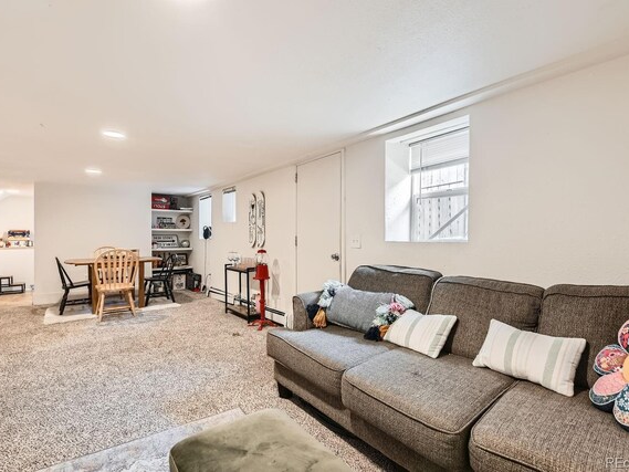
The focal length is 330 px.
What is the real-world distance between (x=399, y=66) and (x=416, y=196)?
135 cm

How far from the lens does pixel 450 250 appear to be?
8.17 ft

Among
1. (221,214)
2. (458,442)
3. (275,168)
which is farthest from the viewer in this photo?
(221,214)

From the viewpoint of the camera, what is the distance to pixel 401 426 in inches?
55.4

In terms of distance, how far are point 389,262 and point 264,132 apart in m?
1.63

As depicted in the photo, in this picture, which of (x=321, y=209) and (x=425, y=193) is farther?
(x=321, y=209)

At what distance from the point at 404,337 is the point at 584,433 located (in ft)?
3.33

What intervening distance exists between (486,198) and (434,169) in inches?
26.7

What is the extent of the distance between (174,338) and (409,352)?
2834mm

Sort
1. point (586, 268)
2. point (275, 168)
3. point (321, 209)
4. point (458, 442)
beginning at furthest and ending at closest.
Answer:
1. point (275, 168)
2. point (321, 209)
3. point (586, 268)
4. point (458, 442)

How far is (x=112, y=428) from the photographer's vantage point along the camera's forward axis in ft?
6.64

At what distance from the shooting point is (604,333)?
150cm

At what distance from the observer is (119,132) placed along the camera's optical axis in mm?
3013

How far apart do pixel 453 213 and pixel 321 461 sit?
2.10 m

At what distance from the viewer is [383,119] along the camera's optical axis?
271 cm

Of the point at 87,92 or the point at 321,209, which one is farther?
the point at 321,209

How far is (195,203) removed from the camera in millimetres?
7418

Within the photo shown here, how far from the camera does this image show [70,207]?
6100mm

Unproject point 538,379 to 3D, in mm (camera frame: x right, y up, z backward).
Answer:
(1039, -664, -1515)

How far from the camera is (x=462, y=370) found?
5.56ft

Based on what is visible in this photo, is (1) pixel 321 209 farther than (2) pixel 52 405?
Yes

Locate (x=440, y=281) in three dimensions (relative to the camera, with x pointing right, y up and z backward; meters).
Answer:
(0.87, -0.31, -2.26)

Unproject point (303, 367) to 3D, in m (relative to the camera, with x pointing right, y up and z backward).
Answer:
(-0.07, -0.81, -2.05)
